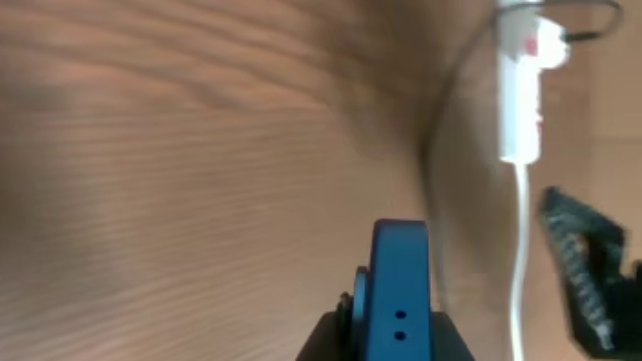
**Question:** Is point x=464, y=245 or is point x=338, y=6 the farther one from the camera? Answer in a sentence.
**Answer:** Point x=464, y=245 is more distant.

**Question:** Is point x=418, y=123 or is point x=239, y=279 the farther one from the camera? Answer in a sentence.
**Answer:** Point x=418, y=123 is more distant.

**Question:** Is point x=464, y=288 or is point x=548, y=112 the farther one from the camera? Answer in a sentence.
**Answer:** Point x=548, y=112 is more distant.

**Question:** Are the camera and point x=267, y=290 separated by more than 60cm? Reply YES or NO.
**Answer:** NO.

**Question:** what is distance between point x=464, y=288 and point x=418, y=123
Report lengths in centimeters. Tell me briefly.
**Answer:** Looks like 18.5cm.

**Question:** Next, the distance between point x=267, y=290 and point x=239, y=279. Report lengths in centimeters. Tell me briefly.
**Answer:** Somewhere around 2.4cm.

